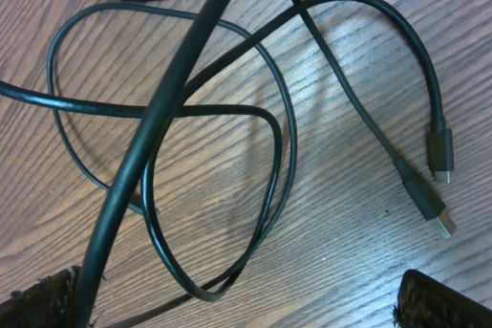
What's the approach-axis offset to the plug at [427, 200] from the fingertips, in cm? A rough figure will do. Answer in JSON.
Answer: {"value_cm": 8}
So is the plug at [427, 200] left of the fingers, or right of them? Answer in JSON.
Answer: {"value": "right"}
